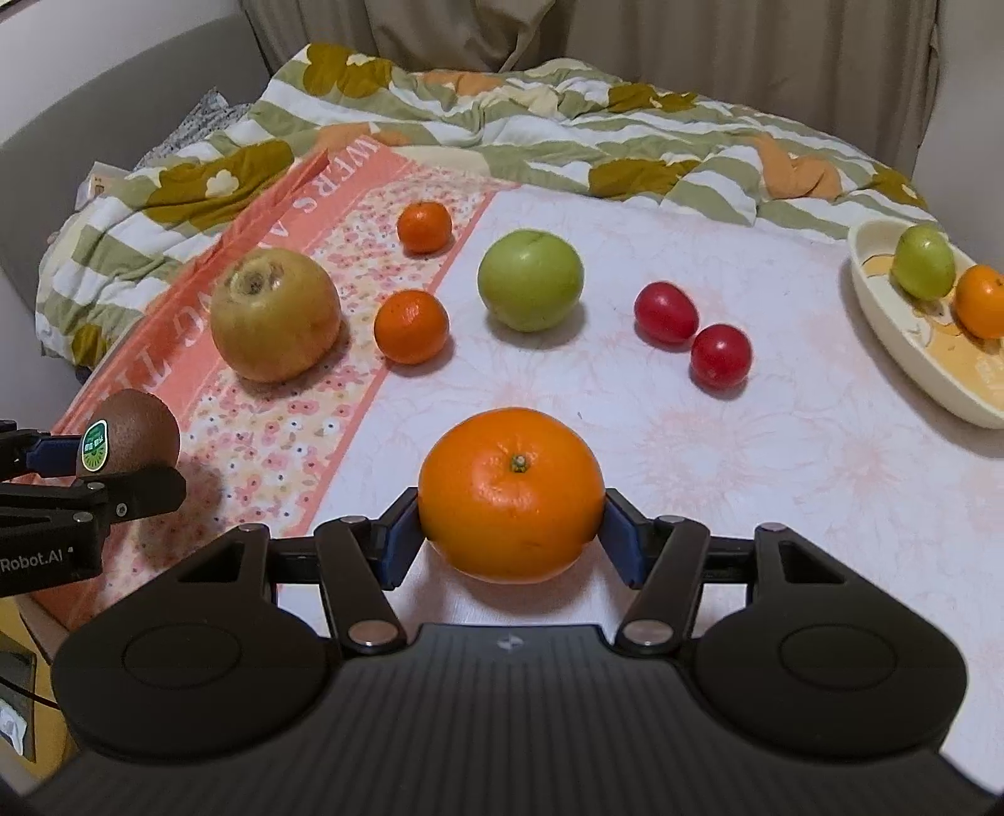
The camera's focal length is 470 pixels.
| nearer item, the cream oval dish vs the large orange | the large orange |
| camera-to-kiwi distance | 141 millimeters |
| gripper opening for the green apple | 51 millimeters |
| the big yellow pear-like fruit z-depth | 201 millimeters |
